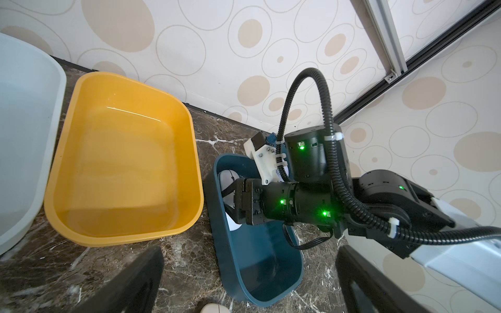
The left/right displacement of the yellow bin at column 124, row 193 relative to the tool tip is 18.2 centimeters left.
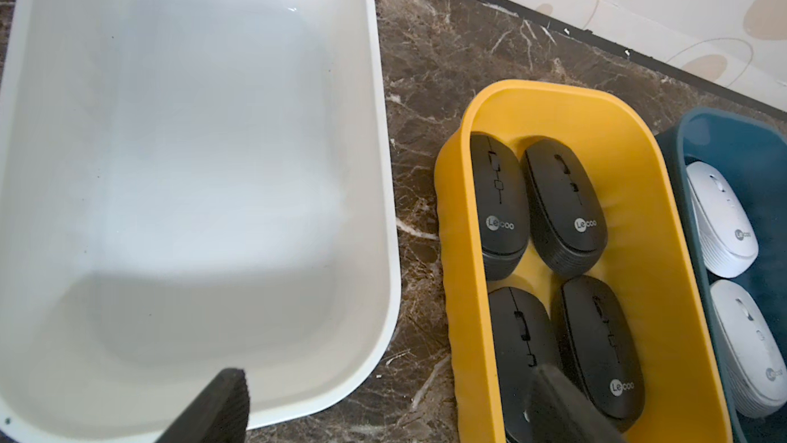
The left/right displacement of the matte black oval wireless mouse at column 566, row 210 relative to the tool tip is 13.0 centimeters right.
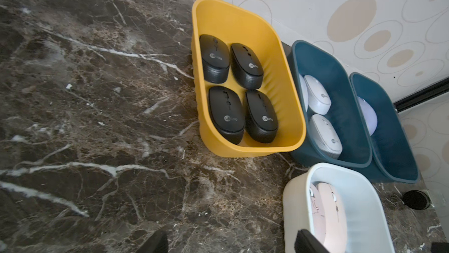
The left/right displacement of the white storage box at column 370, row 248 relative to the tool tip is 22.6 centimeters right.
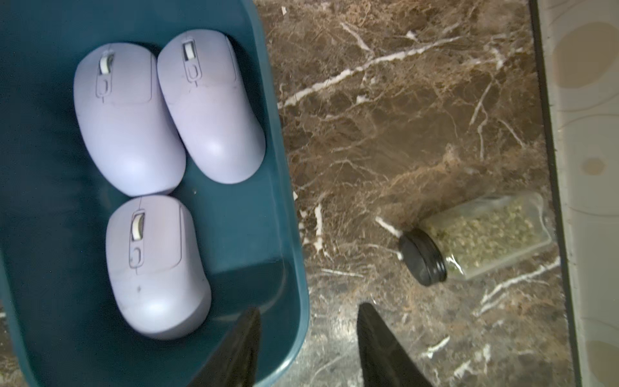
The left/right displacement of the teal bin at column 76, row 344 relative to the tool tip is 14.7 centimeters left.
